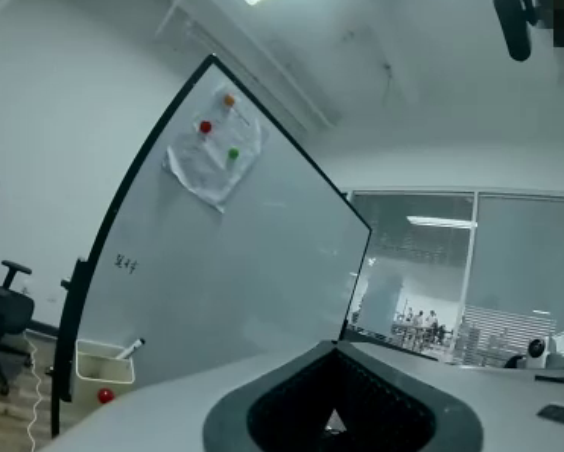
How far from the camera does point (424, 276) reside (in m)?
1.595

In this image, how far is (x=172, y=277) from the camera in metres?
0.557

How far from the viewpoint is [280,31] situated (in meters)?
2.157

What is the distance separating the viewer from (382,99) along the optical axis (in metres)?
2.504

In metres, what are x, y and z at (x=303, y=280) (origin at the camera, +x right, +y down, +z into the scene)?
(0.083, 0.225, 0.924)

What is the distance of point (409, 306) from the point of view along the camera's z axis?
1591 mm

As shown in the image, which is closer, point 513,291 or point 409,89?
point 513,291

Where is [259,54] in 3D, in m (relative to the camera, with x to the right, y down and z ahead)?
(-0.360, -2.103, 2.491)

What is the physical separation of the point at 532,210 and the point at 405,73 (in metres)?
1.871

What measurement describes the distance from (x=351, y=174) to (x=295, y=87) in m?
1.340

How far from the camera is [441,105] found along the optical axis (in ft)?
6.590

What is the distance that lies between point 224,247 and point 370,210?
1865 mm

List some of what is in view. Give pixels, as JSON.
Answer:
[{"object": "tray", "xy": [99, 367]}]

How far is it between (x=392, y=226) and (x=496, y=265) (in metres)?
0.958

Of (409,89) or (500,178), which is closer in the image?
(500,178)

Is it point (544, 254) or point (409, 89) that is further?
point (409, 89)

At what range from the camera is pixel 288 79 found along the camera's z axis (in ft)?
8.548

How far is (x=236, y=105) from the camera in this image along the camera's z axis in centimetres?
62.2
